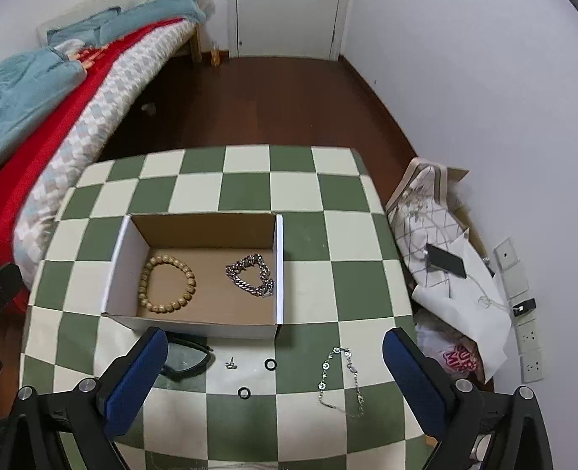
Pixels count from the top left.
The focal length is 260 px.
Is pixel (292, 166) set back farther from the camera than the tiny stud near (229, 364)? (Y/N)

Y

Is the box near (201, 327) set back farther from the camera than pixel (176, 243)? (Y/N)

N

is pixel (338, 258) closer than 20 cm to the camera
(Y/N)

N

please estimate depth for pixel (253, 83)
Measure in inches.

58.8 in

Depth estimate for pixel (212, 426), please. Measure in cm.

21.0 cm

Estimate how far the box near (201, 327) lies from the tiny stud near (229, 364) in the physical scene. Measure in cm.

6.6 cm

